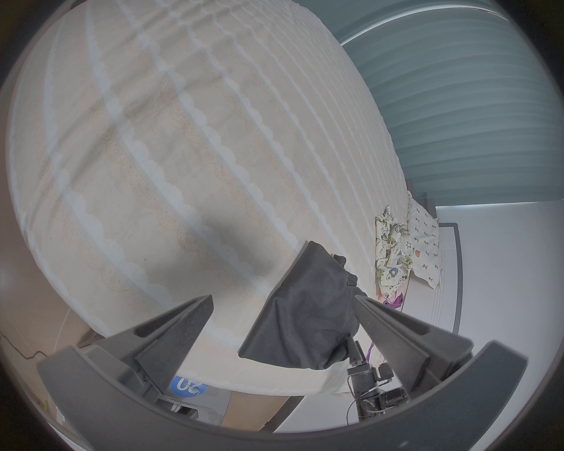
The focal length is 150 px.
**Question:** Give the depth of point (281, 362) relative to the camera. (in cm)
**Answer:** 18.8 cm

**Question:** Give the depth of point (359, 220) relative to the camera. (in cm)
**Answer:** 37.1 cm

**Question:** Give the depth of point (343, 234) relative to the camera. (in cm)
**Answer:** 31.7 cm

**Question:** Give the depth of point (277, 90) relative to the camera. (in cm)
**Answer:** 21.4 cm

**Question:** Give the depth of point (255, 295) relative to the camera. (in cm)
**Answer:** 18.0 cm

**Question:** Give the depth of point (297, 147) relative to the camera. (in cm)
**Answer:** 23.6 cm

